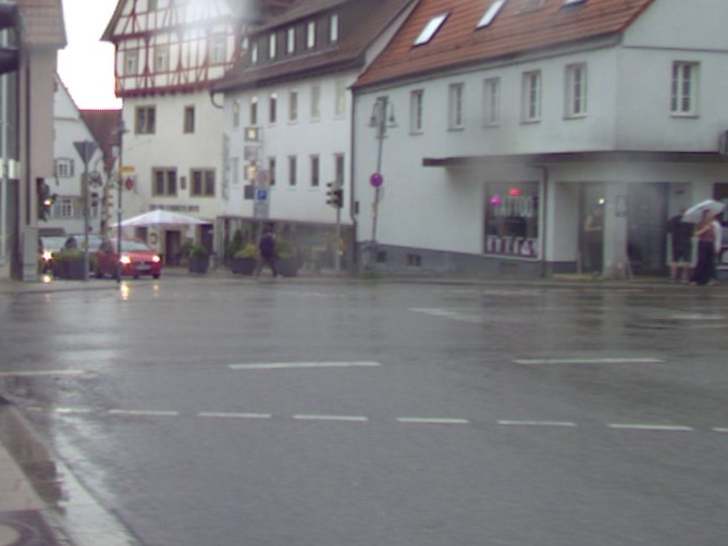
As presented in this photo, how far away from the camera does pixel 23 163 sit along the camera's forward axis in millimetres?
28241

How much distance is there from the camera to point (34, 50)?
2768 cm

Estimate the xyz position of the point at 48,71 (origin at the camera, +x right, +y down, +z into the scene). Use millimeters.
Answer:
(-8415, -5322, 28299)

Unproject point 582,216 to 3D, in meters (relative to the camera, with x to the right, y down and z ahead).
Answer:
(5.34, -1.41, 30.04)

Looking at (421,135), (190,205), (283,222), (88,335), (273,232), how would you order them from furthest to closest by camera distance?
(190,205) → (283,222) → (273,232) → (421,135) → (88,335)

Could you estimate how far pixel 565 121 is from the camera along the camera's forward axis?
2934cm

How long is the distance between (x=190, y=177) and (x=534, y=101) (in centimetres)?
3300

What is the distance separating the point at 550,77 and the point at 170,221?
31176mm

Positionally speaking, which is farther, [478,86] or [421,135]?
[421,135]

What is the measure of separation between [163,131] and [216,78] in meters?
5.50

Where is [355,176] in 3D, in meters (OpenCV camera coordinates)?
(-0.38, -3.27, 38.85)

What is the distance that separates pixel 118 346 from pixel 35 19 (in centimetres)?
1861

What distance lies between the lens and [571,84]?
96.2 ft

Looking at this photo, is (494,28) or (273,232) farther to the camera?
(273,232)

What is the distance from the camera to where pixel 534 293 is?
26294mm

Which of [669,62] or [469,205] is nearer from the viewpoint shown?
[669,62]

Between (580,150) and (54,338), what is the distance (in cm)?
1842

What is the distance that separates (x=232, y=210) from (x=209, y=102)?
481 inches

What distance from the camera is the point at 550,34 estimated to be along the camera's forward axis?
3024cm

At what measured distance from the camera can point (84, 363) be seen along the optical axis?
10.8 meters

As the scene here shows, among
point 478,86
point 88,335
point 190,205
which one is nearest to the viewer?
point 88,335

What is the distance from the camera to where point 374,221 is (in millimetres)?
37807

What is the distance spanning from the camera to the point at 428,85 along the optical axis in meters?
34.7
